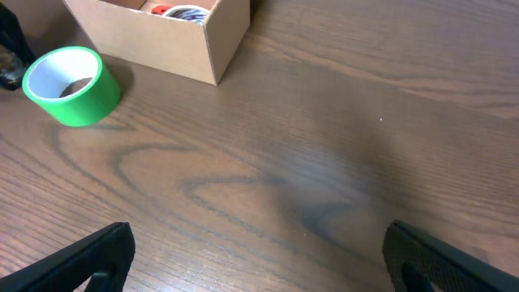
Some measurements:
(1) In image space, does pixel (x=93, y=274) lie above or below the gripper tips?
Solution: Pixel (x=93, y=274) appears below the gripper tips in the photo.
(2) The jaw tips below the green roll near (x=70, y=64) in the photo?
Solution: Yes.
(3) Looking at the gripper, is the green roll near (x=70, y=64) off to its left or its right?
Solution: It's left for the green roll near (x=70, y=64).
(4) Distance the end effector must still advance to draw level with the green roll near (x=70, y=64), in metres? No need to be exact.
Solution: The green roll near (x=70, y=64): 0.28 metres.
